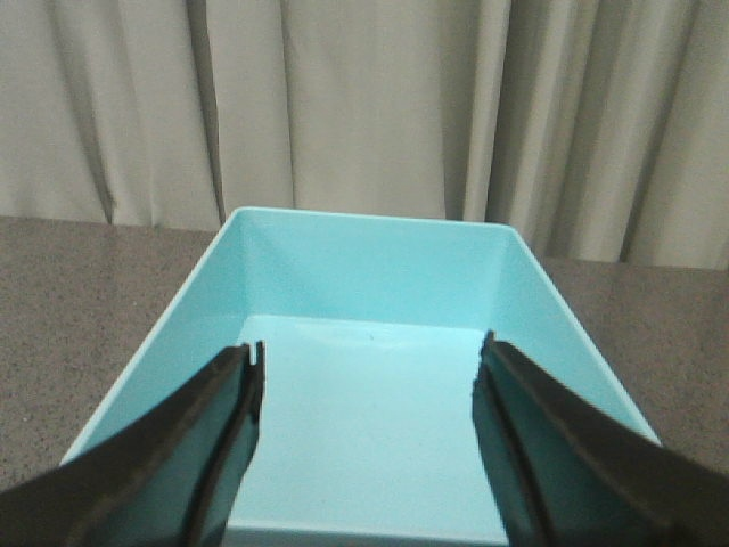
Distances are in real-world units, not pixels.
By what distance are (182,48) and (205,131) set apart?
92 mm

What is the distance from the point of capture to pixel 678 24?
0.605 metres

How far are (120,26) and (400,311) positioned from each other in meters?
0.431

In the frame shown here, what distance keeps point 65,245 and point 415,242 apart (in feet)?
1.329

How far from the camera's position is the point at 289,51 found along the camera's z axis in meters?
0.623

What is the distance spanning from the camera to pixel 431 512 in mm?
322

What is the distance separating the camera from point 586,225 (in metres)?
0.698

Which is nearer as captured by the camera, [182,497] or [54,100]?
[182,497]

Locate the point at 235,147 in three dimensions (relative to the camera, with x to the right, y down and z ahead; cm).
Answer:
(-14.9, -11.5, 64.2)

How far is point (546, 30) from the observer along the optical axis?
60.5cm

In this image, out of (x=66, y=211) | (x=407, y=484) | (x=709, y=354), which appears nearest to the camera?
(x=407, y=484)

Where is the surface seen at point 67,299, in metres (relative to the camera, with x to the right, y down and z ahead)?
(-0.274, 0.047, 0.519)

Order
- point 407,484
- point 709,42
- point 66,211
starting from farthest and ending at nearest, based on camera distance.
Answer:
1. point 66,211
2. point 709,42
3. point 407,484

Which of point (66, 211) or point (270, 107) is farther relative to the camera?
point (66, 211)

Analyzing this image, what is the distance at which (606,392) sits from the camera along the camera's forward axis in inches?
10.82

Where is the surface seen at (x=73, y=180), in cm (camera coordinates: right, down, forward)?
(-34.9, -8.1, 67.3)

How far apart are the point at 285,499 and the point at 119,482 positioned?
0.917 ft

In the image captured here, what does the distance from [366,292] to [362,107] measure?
0.794 feet

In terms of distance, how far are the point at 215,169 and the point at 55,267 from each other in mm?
204

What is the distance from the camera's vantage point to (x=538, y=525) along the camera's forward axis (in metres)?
0.087

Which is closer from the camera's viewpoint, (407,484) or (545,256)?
(407,484)

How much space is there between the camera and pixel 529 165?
65.9 centimetres

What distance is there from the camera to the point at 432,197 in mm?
665
